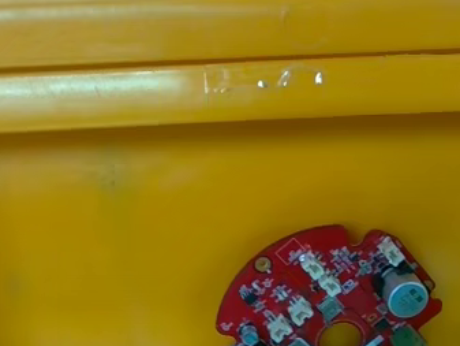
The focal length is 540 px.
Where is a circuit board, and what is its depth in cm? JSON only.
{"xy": [277, 313], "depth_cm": 21.8}
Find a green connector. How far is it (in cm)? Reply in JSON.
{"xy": [407, 343], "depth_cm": 22.5}
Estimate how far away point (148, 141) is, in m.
0.205
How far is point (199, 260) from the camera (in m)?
0.221
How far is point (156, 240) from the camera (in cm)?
21.7
